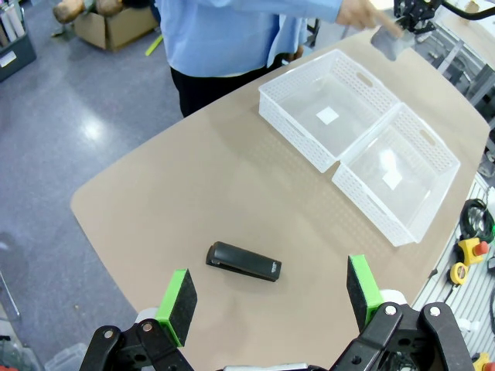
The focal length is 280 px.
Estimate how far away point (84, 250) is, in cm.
125.2
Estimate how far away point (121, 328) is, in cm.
111.9
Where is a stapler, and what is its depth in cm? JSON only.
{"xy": [244, 262], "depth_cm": 41.3}
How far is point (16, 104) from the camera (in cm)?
158.6
